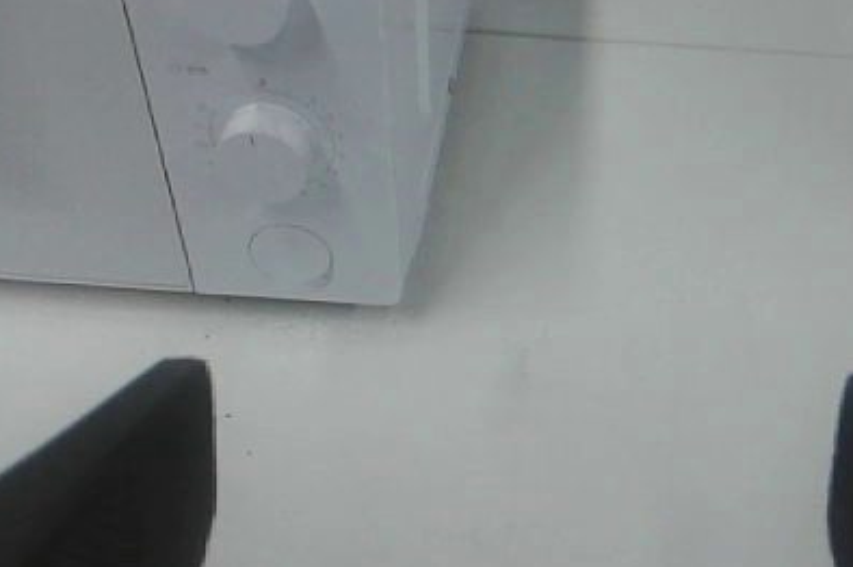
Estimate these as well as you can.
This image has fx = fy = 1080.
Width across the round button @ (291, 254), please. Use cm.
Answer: 3.4 centimetres
